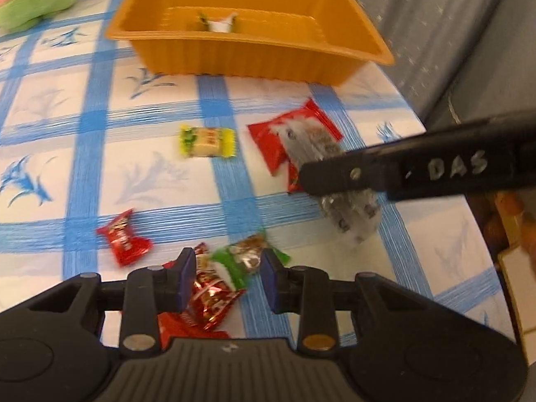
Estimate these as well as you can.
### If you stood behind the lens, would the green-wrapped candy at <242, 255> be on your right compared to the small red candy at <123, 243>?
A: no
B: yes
B

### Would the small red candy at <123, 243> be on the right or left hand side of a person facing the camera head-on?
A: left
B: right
B

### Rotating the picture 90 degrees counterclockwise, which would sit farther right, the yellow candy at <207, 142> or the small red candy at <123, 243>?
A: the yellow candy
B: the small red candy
B

